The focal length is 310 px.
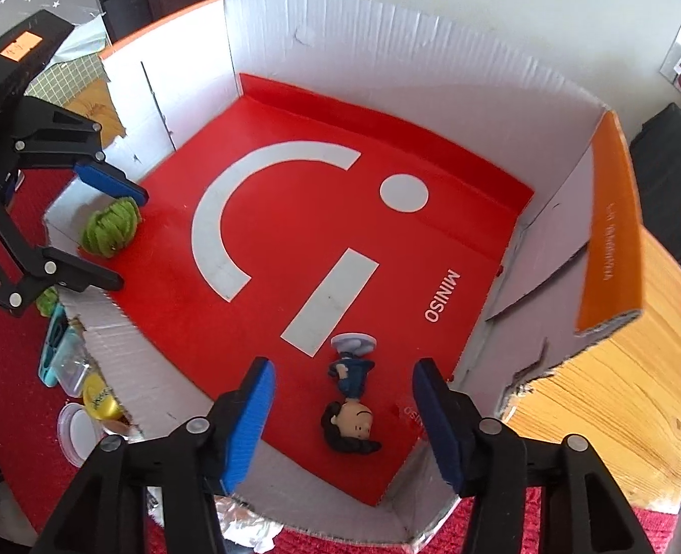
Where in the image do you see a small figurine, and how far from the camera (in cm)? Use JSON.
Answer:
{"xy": [349, 408], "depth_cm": 12.0}

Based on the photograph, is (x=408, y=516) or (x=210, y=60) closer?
(x=408, y=516)

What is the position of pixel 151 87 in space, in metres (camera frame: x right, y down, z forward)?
(-0.138, -0.140, 0.166)

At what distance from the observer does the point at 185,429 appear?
0.231ft

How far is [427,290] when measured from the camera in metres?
0.169

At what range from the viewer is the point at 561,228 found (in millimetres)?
124

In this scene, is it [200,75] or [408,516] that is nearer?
[408,516]

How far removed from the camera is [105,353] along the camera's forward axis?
114 mm

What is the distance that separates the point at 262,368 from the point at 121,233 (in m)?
0.139

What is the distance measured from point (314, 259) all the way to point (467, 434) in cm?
12.9

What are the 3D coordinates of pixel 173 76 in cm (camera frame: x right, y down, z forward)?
(-12.7, -15.4, 17.6)

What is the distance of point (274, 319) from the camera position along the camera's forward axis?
16.1cm

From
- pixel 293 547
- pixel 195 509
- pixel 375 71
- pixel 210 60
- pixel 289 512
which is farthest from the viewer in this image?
pixel 210 60

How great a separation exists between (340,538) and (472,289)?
14.4 cm

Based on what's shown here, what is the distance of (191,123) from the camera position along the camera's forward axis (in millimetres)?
221

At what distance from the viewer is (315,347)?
0.505 feet

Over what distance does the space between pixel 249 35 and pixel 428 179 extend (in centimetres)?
18.4

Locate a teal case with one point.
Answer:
(48, 362)

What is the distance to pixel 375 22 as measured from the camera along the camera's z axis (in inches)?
5.69
